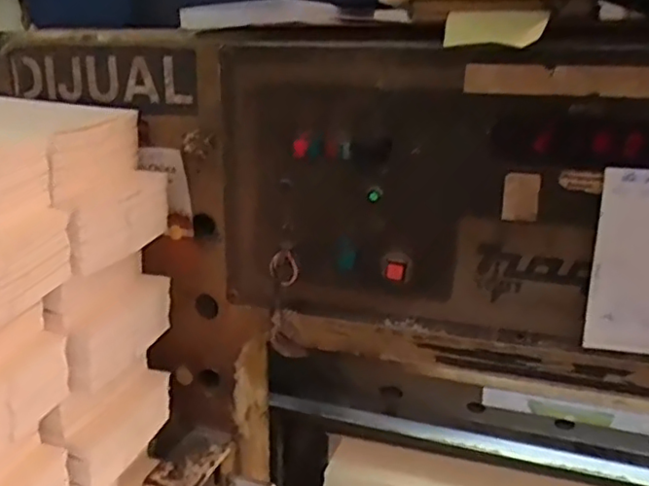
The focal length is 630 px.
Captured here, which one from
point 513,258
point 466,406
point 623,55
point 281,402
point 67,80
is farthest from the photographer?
point 281,402

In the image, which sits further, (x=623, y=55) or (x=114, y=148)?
(x=114, y=148)

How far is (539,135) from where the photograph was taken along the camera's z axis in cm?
50.3

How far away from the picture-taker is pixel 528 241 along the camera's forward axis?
20.85 inches

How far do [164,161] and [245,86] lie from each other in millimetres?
145

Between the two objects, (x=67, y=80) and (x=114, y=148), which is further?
(x=67, y=80)

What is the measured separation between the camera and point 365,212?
0.57 meters

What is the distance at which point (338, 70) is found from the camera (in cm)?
54.3

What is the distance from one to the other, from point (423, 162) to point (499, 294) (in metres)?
0.13

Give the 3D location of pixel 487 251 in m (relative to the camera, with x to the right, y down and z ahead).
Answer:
(0.138, 0.007, 0.538)

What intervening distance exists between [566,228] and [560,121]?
0.279 ft

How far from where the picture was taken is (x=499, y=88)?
501 millimetres

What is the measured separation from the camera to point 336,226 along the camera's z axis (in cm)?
58.3

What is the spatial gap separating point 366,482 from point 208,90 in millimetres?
559

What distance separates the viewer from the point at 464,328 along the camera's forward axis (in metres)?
0.57

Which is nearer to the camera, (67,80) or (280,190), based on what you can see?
(280,190)

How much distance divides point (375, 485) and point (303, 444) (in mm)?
117

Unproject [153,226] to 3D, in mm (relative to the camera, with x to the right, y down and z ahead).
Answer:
(-171, -16, 630)

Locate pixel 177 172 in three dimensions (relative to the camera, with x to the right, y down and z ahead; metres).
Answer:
(-0.154, -0.074, 0.665)

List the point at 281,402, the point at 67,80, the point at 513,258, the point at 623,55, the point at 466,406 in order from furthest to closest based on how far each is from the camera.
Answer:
the point at 281,402, the point at 466,406, the point at 67,80, the point at 513,258, the point at 623,55

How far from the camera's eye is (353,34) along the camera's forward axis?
55.7cm

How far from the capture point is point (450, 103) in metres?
0.52

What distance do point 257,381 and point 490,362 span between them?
11.50 inches
